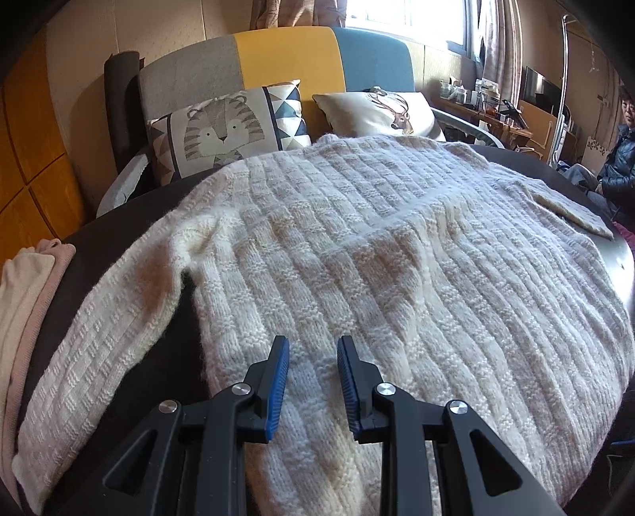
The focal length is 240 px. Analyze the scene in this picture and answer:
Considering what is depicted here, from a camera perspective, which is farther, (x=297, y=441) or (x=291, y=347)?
(x=291, y=347)

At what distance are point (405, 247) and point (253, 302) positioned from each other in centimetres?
10.9

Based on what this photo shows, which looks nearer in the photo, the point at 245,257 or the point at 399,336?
the point at 399,336

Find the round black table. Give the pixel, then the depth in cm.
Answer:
[119,234], 25.8 cm

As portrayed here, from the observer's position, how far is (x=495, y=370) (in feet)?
0.36

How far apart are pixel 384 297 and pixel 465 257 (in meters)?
0.09

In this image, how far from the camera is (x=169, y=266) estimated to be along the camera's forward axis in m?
0.17

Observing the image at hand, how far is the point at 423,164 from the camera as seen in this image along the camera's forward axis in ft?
0.94

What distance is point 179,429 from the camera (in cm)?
5.9

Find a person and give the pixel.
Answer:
(619, 158)

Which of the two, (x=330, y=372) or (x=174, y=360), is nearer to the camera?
(x=330, y=372)

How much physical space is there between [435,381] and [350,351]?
5.6cm

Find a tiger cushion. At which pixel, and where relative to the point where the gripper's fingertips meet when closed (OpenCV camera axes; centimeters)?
[226,131], offset (-26.1, -47.6, 48.3)

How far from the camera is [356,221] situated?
19.5cm

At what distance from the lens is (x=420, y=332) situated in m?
0.13

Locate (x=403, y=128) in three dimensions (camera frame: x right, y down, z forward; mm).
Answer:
(326, -532, 714)

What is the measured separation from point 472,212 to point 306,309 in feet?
0.68

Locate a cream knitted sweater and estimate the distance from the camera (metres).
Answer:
[358, 245], 0.171 metres

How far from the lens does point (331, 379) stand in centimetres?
11.4

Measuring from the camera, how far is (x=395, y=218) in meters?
0.19

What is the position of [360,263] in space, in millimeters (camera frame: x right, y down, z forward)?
(32, -9, 163)
